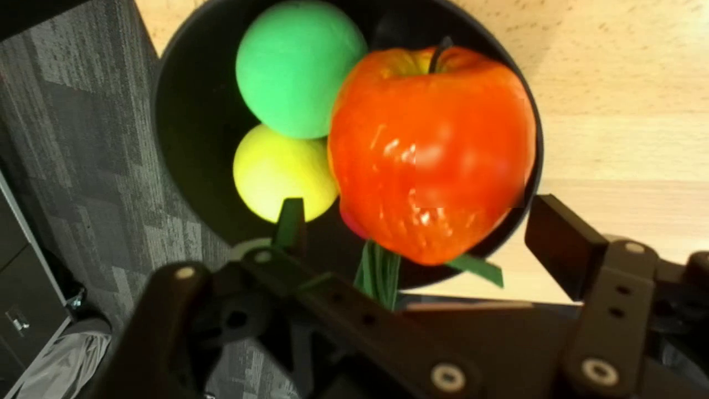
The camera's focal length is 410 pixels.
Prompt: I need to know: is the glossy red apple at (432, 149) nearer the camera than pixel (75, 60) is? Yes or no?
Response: yes

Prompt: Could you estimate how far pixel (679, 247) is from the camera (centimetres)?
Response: 24.6 cm

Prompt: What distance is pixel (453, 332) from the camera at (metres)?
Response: 0.086 m

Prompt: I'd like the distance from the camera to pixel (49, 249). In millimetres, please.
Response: 1649 mm

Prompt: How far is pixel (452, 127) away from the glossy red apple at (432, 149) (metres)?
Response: 0.009 m

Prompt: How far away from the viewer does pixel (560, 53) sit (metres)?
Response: 0.197 m

